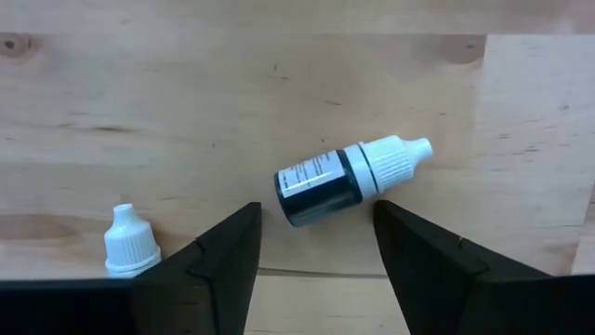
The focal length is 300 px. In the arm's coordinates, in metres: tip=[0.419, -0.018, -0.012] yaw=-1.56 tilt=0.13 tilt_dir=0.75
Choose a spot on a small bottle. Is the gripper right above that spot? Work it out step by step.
Small bottle: pixel (339, 178)
Where the gripper would land: (325, 216)
Error right in the picture: about 0.004 m
Error up in the picture: about 0.021 m
Picture right, in the arm's axes = (cos(yaw), sin(yaw)) = (cos(-1.56), sin(-1.56)) = (0.011, -1.000)
Picture up, in the arm's axes = (-sin(yaw), cos(yaw)) = (1.000, 0.011)
Move = error right * picture right + error up * picture up = 0.004 * (0.011, -1.000) + 0.021 * (1.000, 0.011) = (0.021, -0.004) m
New position = tip + move = (0.419, -0.018) + (0.021, -0.004) = (0.440, -0.022) m
Distance to move = sqrt(0.021^2 + (-0.004)^2) = 0.021 m
Lined up (within 0.02 m)? 0.021 >= 0.02, so no
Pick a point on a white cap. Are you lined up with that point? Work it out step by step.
White cap: pixel (133, 250)
Where the gripper would land: (325, 216)
Error right in the picture: about -0.061 m
Error up in the picture: about -0.005 m
Picture right, in the arm's axes = (cos(yaw), sin(yaw)) = (cos(-1.56), sin(-1.56)) = (0.011, -1.000)
Picture up, in the arm's axes = (-sin(yaw), cos(yaw)) = (1.000, 0.011)
Move = error right * picture right + error up * picture up = -0.061 * (0.011, -1.000) + (-0.005) * (1.000, 0.011) = (-0.006, 0.061) m
New position = tip + move = (0.419, -0.018) + (-0.006, 0.061) = (0.413, 0.043) m
Distance to move = sqrt((-0.006)^2 + 0.061^2) = 0.061 m
Lined up (within 0.02 m)? 0.061 >= 0.02, so no
